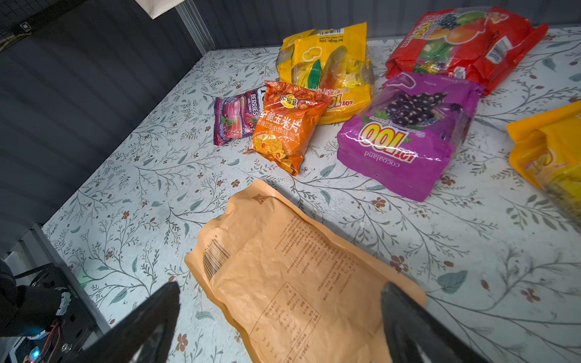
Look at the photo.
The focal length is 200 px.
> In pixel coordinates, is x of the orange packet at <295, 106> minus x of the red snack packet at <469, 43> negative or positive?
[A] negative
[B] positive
[A] negative
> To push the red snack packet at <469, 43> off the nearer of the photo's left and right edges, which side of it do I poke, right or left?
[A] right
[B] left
[B] left
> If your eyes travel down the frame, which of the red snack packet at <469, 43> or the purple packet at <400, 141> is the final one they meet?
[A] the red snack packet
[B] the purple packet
[B] the purple packet
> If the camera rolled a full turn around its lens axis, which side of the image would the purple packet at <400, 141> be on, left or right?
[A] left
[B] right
[B] right
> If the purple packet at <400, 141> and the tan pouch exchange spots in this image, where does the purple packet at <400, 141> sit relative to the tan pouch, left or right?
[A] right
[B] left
[B] left
